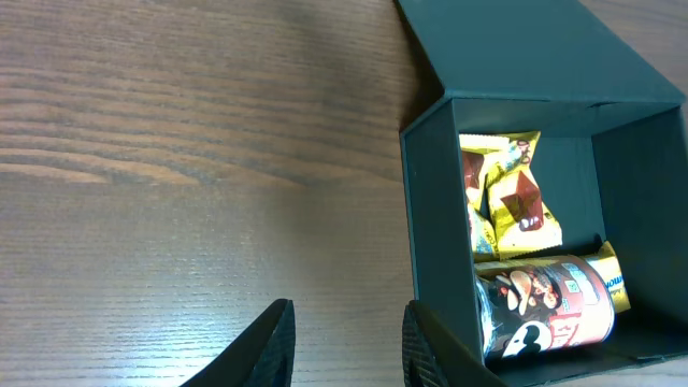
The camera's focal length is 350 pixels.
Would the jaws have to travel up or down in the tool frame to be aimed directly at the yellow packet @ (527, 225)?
The gripper should go down.
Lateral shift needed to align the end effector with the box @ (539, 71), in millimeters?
From here, 140 millimeters to the right.
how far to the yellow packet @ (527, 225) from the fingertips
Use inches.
The gap is 8.5 inches.
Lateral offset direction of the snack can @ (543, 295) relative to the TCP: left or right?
That's right.
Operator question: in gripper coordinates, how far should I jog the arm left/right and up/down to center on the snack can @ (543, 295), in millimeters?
The gripper should go 128 millimeters to the right and 86 millimeters down.
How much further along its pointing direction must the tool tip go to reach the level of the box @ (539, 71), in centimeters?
19.5 centimeters more.
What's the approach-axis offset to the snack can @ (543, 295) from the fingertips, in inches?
About 4.0 inches, forward only.
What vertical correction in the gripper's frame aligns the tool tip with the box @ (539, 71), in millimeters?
The up/down move of the end effector in its own frame that lines it up with the box @ (539, 71) is 41 millimeters up.
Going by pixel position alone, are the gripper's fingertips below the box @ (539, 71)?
Yes.
